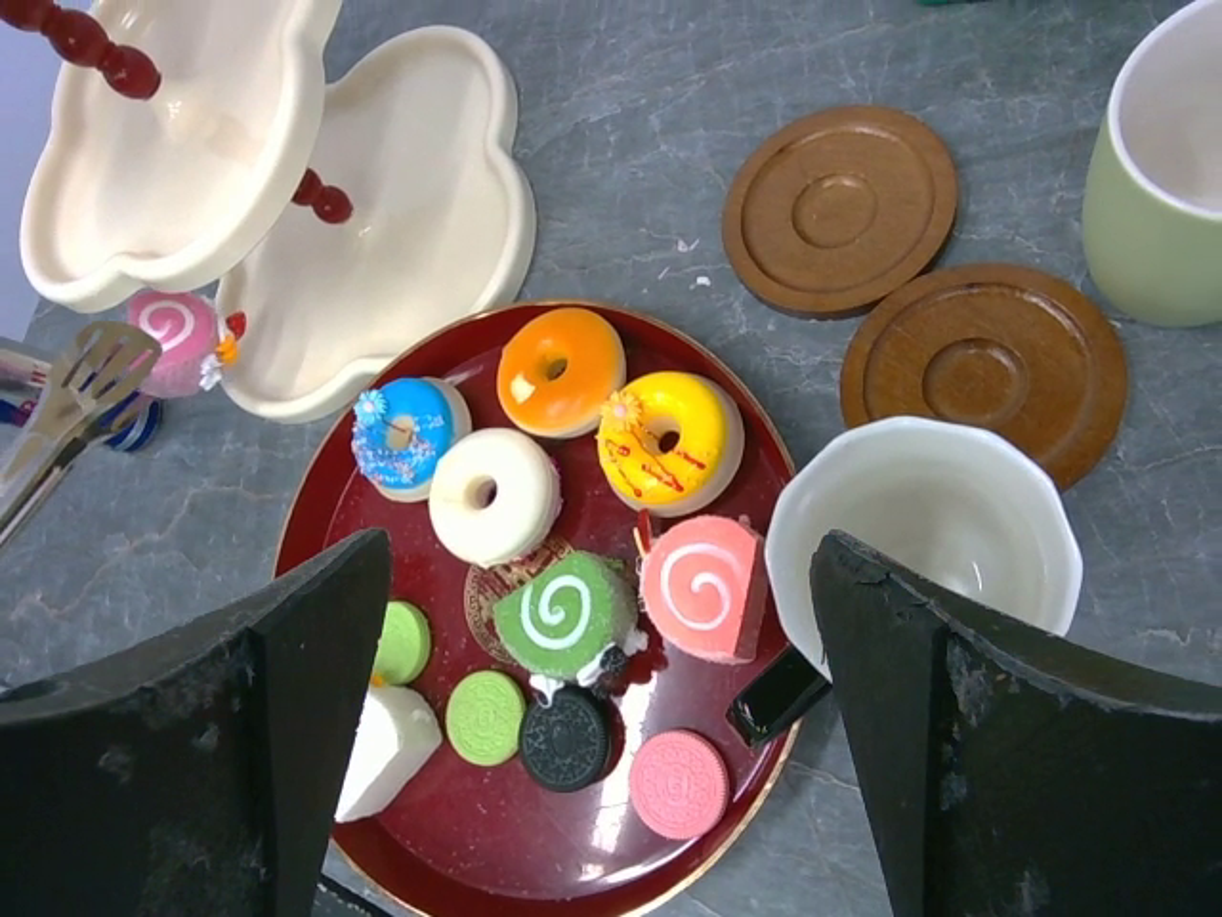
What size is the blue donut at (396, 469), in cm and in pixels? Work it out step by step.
Actual size ~ 6.0 cm
Edge pixels: (402, 379), (402, 488)
Size in the image = 488 - 379 = 109 px
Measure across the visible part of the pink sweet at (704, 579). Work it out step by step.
Actual size ~ 5.7 cm
Edge pixels: (692, 654), (715, 516)
Size in the image = sqrt((715 - 692)**2 + (654 - 516)**2) = 140 px
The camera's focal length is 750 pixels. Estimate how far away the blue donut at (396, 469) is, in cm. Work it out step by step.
Depth = focal length * actual size / size in the image = 750 * 6.0 / 109 = 41.3 cm
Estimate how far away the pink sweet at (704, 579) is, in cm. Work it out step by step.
Depth = focal length * actual size / size in the image = 750 * 5.7 / 140 = 30.5 cm
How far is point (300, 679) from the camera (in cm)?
10.7
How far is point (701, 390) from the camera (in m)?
0.339
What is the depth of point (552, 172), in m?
0.447
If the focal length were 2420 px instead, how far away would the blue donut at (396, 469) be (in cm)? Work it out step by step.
Depth = focal length * actual size / size in the image = 2420 * 6.0 / 109 = 133.2 cm
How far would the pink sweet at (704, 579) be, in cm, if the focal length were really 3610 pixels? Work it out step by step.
Depth = focal length * actual size / size in the image = 3610 * 5.7 / 140 = 147.0 cm
